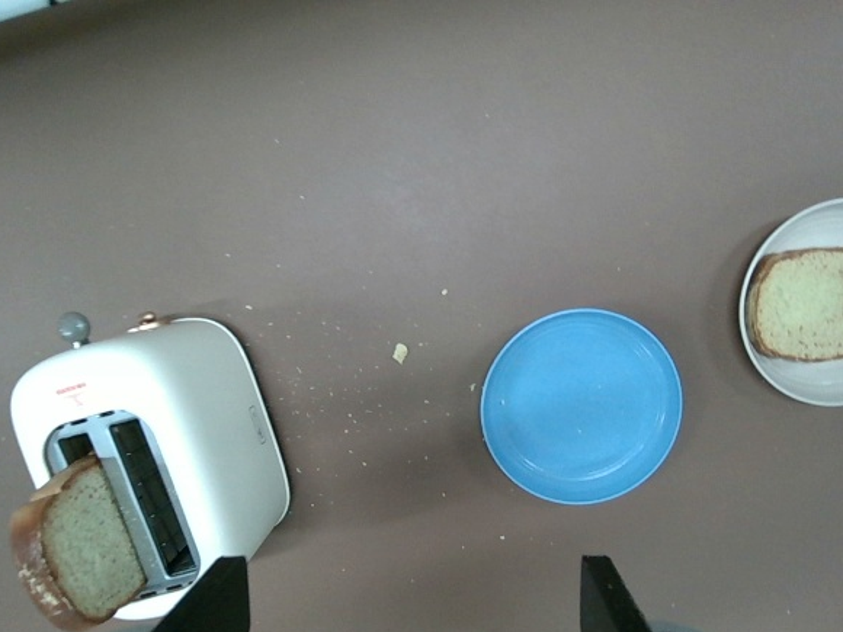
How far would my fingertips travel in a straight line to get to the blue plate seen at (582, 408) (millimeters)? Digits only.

434

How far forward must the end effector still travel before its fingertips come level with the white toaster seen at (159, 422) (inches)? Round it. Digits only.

10

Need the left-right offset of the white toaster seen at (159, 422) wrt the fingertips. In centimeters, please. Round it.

left 21

